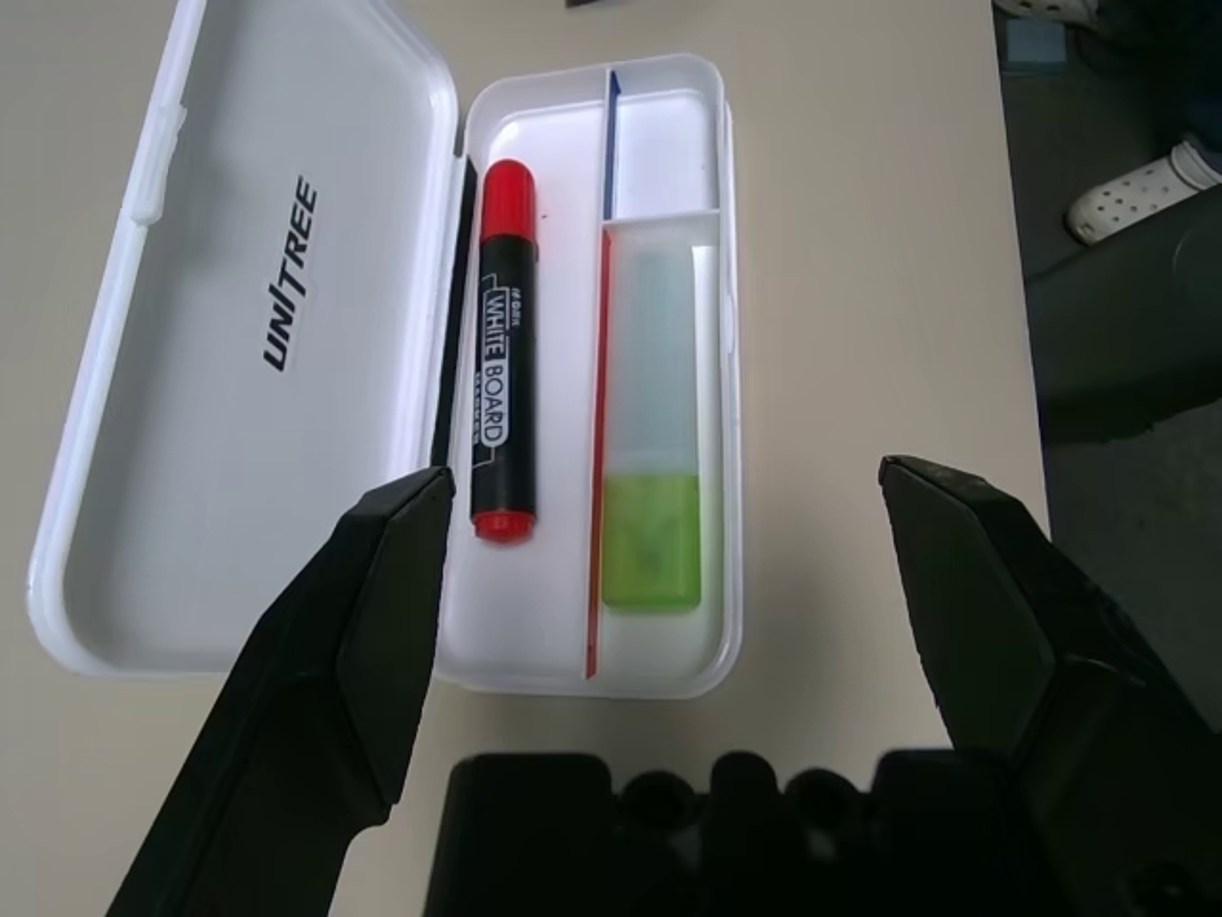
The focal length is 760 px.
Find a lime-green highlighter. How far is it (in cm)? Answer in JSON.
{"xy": [652, 447], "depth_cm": 20.5}
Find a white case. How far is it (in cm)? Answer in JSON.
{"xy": [210, 463], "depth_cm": 16.4}
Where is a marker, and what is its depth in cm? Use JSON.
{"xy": [503, 438], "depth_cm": 20.8}
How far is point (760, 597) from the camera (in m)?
0.195
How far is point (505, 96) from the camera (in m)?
0.254
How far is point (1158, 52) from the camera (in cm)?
96.2
